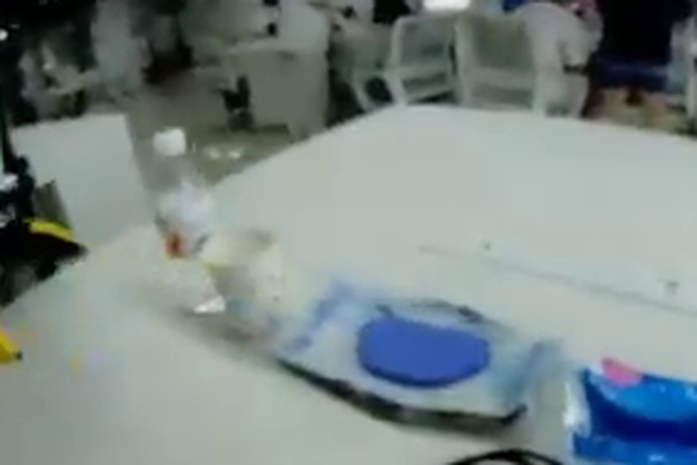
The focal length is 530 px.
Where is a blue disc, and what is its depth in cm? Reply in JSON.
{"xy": [411, 352], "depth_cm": 39.5}
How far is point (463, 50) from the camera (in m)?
2.688
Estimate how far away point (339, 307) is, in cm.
44.9
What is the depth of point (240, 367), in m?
0.419
